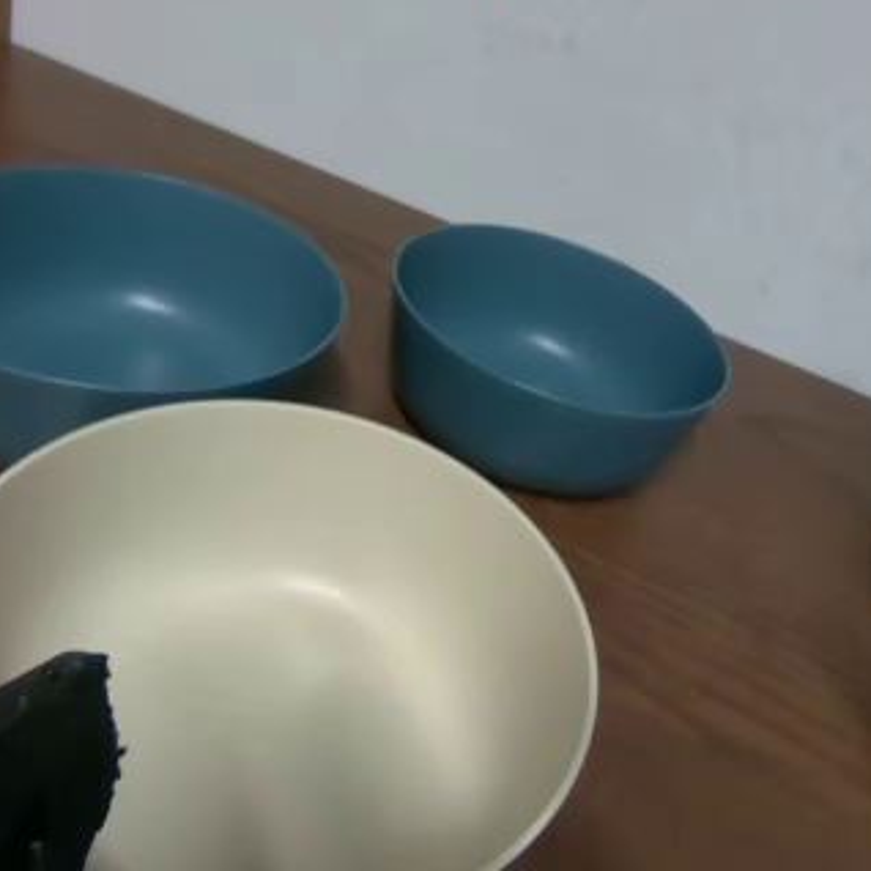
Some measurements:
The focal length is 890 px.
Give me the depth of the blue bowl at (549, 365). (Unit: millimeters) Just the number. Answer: 492
